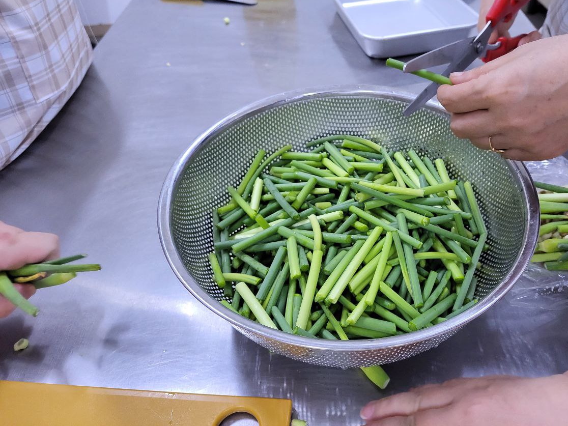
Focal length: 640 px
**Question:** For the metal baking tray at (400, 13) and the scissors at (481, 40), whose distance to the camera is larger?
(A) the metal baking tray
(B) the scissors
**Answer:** (A)

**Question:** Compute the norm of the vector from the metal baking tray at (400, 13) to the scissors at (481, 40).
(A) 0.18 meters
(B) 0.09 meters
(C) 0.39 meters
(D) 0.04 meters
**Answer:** (C)

